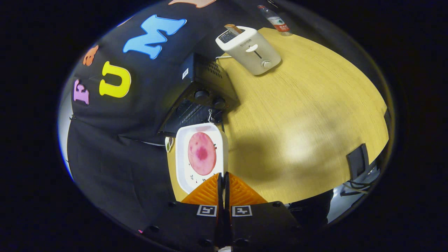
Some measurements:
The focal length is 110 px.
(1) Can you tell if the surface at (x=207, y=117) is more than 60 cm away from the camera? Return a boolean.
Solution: false
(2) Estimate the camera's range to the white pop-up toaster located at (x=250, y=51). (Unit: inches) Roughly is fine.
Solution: 9 in
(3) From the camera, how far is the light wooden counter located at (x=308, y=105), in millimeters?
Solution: 228 mm
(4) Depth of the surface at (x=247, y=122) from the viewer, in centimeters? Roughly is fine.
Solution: 34 cm
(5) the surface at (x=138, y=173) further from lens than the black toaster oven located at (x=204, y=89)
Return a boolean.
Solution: true
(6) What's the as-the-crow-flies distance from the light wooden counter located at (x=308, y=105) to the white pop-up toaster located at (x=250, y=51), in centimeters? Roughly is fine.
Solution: 22 cm
